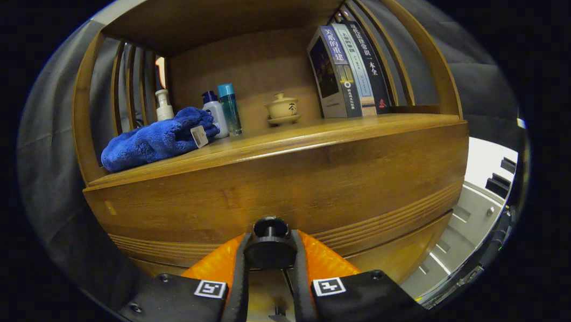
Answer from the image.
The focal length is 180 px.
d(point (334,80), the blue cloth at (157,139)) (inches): 13.5
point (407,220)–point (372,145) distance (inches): 4.6
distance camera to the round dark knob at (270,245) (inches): 4.1
